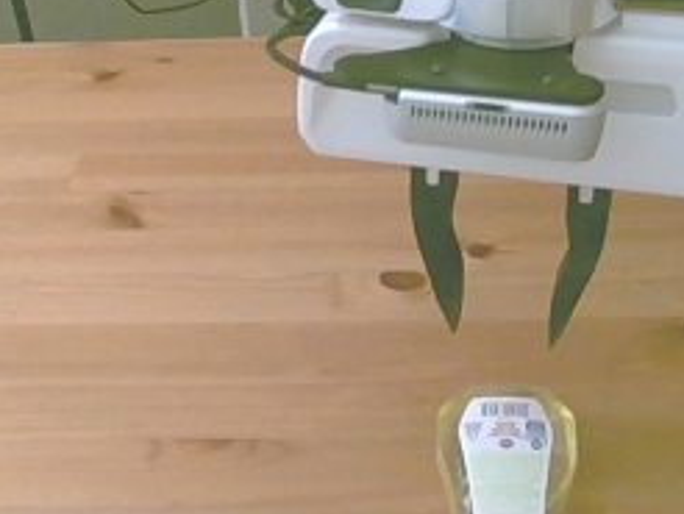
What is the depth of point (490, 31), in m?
0.44
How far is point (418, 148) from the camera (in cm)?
50.1
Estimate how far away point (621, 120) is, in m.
0.47
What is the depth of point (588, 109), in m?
0.47
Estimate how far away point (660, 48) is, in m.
0.45
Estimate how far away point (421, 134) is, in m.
0.50
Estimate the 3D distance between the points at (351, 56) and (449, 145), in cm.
6.0
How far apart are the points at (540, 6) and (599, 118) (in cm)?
6.6
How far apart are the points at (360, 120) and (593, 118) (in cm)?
10.6
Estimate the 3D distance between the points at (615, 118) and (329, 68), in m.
0.13
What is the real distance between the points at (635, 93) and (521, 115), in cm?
4.9
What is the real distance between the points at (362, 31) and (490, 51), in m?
0.06
